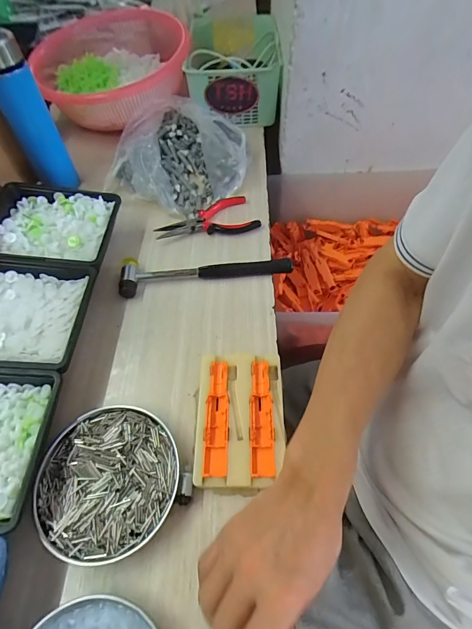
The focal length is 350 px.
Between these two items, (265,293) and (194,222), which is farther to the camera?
(194,222)

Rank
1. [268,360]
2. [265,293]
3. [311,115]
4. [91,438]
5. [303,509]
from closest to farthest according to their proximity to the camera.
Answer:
[303,509]
[91,438]
[268,360]
[265,293]
[311,115]

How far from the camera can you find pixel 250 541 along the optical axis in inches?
10.12

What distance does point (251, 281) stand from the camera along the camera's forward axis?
0.492 meters

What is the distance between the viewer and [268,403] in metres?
0.371

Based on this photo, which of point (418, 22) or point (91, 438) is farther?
point (418, 22)

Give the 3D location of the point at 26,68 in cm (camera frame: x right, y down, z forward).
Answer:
(-29.1, -34.3, 48.8)

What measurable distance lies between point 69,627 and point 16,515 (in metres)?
0.097

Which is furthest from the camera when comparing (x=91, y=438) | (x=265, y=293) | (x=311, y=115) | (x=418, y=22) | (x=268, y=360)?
(x=311, y=115)

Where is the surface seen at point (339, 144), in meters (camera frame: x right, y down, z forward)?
(0.204, -0.333, 0.687)

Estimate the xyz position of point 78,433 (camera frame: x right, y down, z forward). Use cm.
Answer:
(-16.1, 12.2, 35.8)

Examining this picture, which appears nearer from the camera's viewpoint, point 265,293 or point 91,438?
point 91,438

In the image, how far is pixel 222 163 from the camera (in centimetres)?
60.4

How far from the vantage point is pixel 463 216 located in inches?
10.31

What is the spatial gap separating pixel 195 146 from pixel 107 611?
65.8cm

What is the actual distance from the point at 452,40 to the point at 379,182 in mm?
243

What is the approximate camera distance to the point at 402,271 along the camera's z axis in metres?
0.327

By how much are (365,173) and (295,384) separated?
0.480 metres

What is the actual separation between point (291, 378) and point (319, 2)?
1.810ft

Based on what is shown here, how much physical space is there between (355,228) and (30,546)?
78.5 centimetres

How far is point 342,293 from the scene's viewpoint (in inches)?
30.21

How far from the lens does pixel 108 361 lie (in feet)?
1.428

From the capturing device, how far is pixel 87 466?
34.1 centimetres
